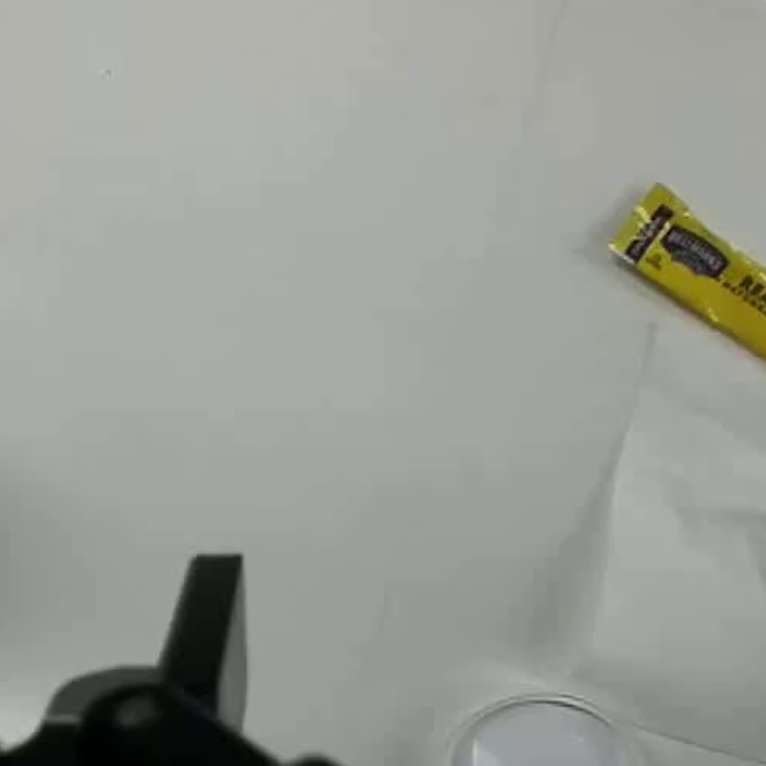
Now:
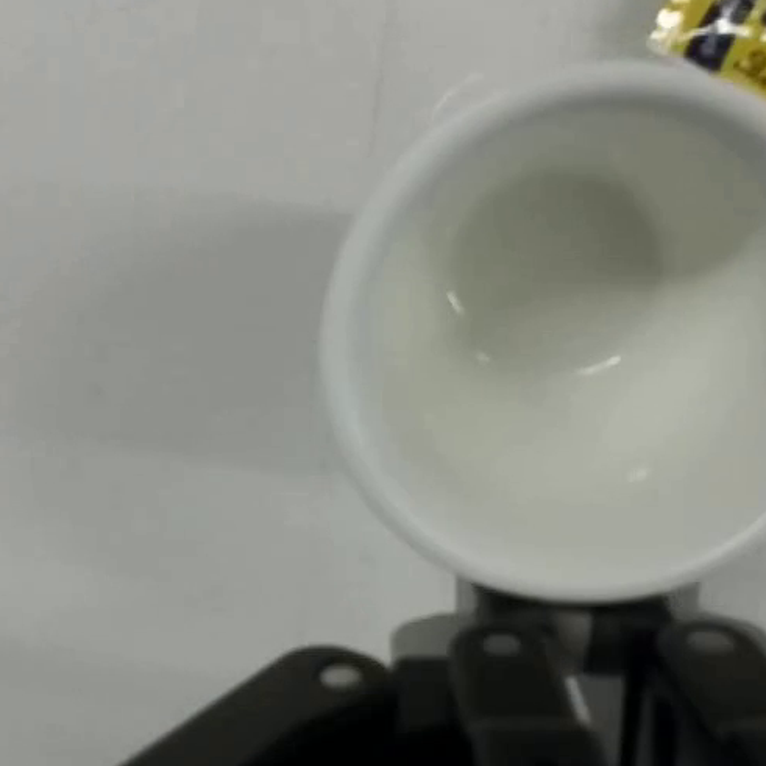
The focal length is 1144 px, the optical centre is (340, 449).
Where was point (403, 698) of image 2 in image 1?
on the gripper
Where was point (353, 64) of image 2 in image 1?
[483, 236]
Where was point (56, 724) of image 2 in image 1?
[289, 530]
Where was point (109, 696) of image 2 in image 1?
[319, 518]
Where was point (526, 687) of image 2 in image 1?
on the gripper
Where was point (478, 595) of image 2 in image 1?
on the gripper
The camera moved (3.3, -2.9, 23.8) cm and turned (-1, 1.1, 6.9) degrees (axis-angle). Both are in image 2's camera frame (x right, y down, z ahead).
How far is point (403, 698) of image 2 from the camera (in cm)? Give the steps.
Match in image 1: it moves with the camera, so can't triangulate
Depth ≈ 12.5 cm
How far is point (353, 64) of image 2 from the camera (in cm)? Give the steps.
Match in image 1: (483, 236)
Lens distortion: small
With the camera's turn undone = (483, 236) rotated by (1, -1.1, -6.9) degrees = (433, 201)
Parallax in y = 201 - 64 = 137 px
Pixels from centre = 201 - 449 = -248 px
Depth = (focal length × move down - pixels from centre × move ahead) / parallax = (1144 × (-2.9) - (-248) × 23.8) / 137 = (-3317.6 - (-5902.4)) / 137 = 2584.8 / 137 = 18.9 cm
